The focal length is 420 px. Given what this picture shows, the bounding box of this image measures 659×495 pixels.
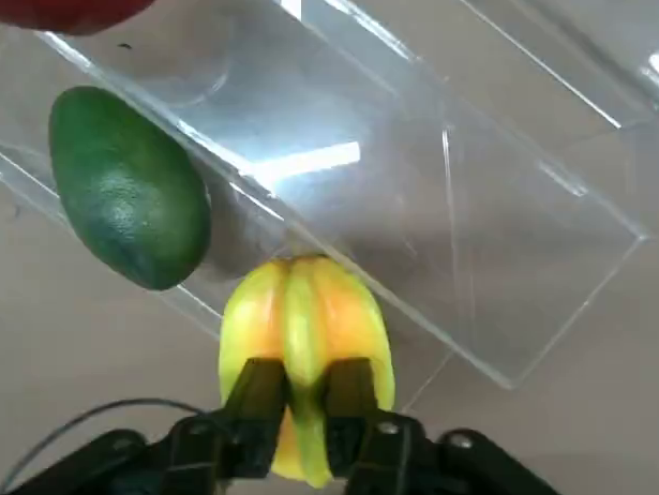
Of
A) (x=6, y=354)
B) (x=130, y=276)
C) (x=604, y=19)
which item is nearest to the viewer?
(x=130, y=276)

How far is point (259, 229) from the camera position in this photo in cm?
24.7

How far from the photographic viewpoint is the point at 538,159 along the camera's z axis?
23.8 cm

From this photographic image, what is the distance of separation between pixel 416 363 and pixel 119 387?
7.37 inches

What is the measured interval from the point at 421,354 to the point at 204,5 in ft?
0.785

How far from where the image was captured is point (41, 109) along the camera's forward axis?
0.243 metres

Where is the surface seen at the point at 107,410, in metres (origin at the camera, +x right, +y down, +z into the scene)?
(-0.142, 0.104, 0.264)

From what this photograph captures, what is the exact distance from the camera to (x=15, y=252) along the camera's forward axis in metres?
0.254

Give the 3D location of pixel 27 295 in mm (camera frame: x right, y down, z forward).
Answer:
(-187, 30, 257)

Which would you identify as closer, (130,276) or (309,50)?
(130,276)

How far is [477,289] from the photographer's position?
0.812 ft

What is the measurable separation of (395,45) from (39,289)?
0.259 meters

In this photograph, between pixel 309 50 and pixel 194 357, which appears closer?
pixel 309 50

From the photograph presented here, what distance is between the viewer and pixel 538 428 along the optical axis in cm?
25.6

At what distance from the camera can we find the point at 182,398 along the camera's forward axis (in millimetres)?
261

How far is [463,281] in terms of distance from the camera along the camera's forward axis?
24.7 centimetres

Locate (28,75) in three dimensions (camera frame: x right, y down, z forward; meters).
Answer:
(-0.174, -0.100, 0.241)

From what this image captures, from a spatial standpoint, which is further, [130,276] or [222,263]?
[222,263]

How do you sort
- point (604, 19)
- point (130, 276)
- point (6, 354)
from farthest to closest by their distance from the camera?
point (6, 354) > point (604, 19) > point (130, 276)

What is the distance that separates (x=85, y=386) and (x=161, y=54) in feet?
0.686

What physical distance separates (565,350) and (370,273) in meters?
0.129

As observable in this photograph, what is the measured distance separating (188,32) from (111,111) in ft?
0.302

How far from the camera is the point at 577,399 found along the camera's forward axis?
0.253 metres
